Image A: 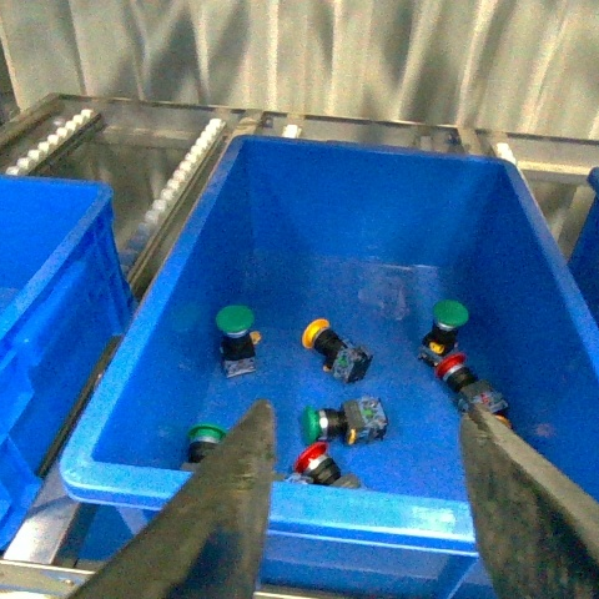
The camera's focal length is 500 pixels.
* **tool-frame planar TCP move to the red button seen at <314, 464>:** left: 1.1 centimetres, then down: 25.9 centimetres
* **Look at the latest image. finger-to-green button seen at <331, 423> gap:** 37.4 centimetres
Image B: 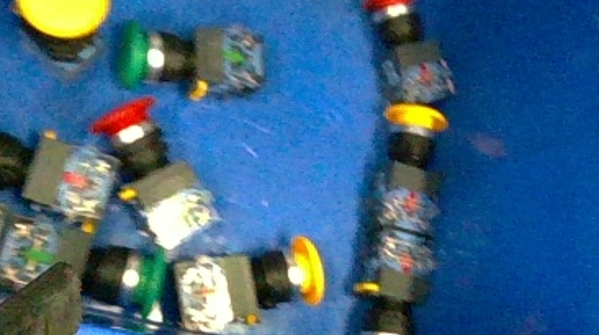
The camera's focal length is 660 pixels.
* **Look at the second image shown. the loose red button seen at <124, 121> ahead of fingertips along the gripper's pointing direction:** 19.5 centimetres
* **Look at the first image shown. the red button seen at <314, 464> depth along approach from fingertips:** 22.6 centimetres
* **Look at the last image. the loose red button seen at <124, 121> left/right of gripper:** left
